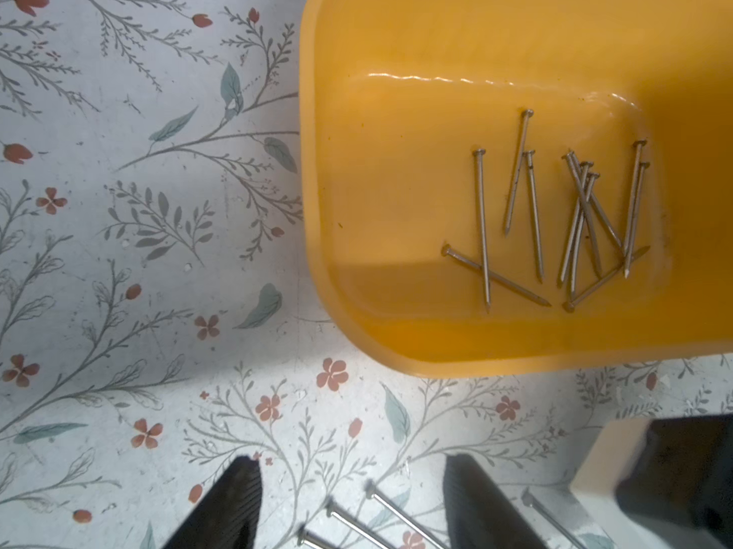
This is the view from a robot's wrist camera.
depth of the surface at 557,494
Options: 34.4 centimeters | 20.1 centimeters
20.1 centimeters
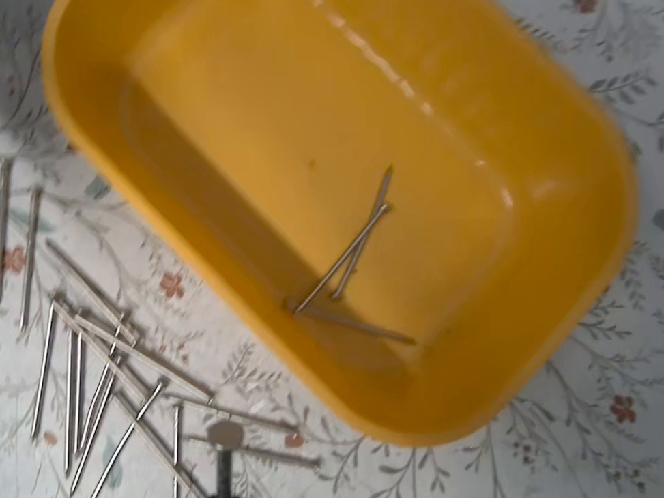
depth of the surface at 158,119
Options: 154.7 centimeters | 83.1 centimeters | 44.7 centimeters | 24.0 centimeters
24.0 centimeters
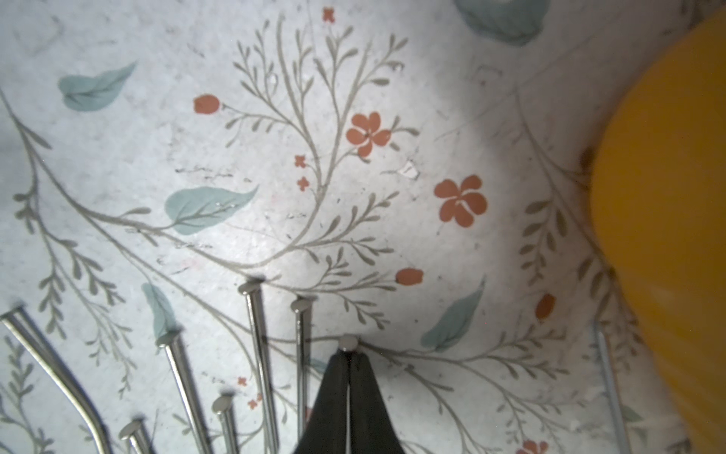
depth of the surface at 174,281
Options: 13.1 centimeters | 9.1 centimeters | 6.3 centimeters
9.1 centimeters
